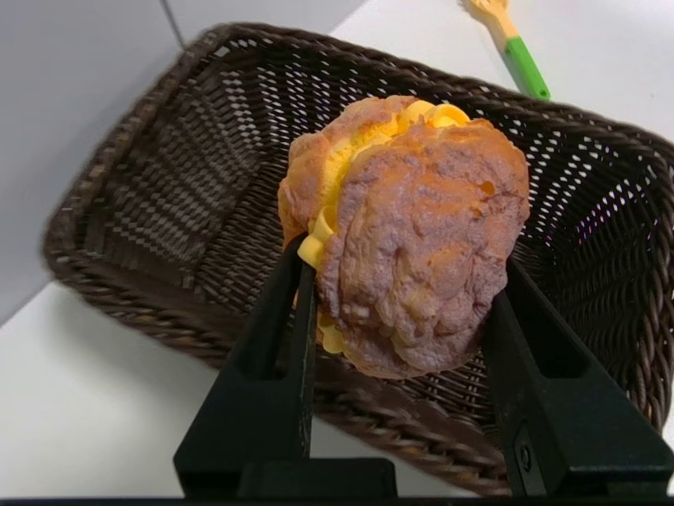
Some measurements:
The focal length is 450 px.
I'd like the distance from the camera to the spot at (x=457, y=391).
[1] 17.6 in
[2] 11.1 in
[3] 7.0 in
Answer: 2
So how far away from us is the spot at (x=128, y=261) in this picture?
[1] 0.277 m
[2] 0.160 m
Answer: 1
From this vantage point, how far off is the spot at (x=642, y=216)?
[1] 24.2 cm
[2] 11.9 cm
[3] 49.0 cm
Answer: 1
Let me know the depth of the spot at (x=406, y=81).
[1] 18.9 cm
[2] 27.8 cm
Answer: 2
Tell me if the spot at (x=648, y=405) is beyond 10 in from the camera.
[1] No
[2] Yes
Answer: 1
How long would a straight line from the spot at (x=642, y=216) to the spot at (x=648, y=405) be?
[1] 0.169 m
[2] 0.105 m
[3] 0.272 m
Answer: 2
